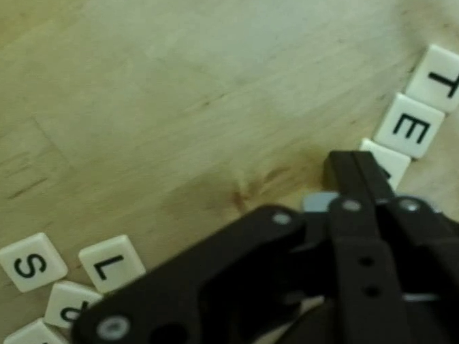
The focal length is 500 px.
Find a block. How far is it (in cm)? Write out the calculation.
Pixel: (32, 262)
Opposite edges: (7, 273), (57, 252)
Span in the image = √((57 − 7)² + (273 − 252)²) = 54 px
Real span ≈ 2.0 cm
Depth = focal length × real span / span in the image = 500 × 2.0 / 54 = 18.5 cm
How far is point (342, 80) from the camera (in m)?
0.167
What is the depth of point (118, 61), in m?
0.161
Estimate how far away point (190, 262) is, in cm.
10.3
